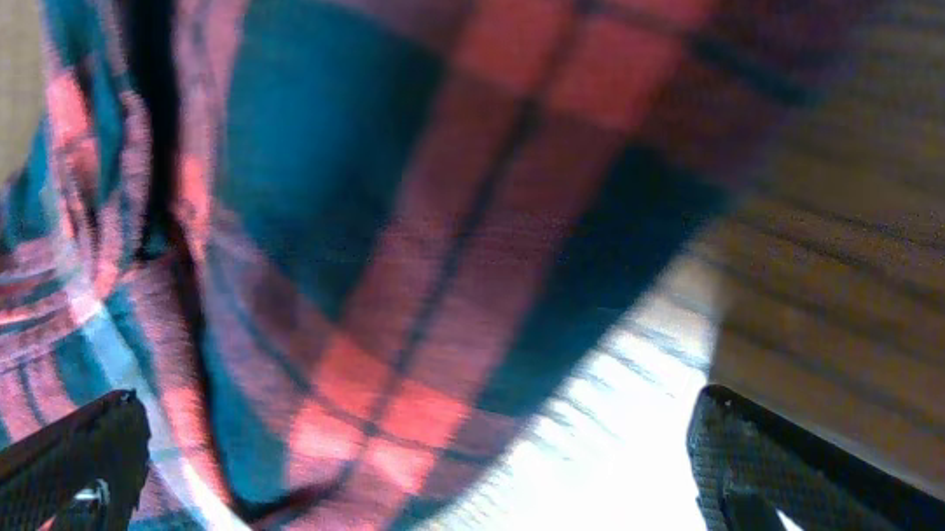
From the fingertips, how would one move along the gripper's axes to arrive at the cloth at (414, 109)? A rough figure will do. Estimate: 0 centimetres right, 4 centimetres up and 3 centimetres forward.
